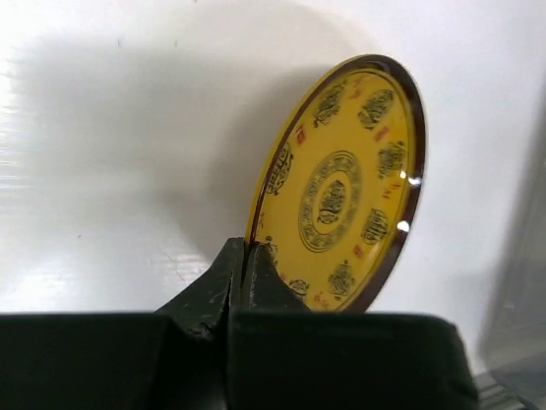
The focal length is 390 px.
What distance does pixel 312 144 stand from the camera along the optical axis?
0.585ft

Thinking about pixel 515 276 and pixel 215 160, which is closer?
pixel 215 160

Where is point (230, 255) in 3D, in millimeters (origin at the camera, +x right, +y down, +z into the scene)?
(-14, 16, 124)

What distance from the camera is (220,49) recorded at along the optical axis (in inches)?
7.35

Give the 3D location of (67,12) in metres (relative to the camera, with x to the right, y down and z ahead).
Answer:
(-0.083, -0.078, 0.153)

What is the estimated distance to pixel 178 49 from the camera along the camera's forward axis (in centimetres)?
17.7

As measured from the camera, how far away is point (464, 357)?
3.3 centimetres

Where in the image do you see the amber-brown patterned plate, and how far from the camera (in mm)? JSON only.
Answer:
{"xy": [337, 200], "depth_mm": 207}

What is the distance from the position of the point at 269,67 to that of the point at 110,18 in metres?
0.078

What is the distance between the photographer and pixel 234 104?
7.75 inches

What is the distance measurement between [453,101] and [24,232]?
0.897 ft

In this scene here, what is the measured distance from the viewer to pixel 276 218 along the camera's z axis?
174 mm

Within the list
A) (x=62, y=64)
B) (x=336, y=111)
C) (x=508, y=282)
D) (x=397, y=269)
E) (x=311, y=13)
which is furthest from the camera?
(x=508, y=282)

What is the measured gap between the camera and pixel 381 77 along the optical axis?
19.0cm

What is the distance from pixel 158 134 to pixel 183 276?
0.251 ft

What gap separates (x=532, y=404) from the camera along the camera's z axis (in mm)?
422

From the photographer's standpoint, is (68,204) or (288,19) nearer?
(68,204)

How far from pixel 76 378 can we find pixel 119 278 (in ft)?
0.567
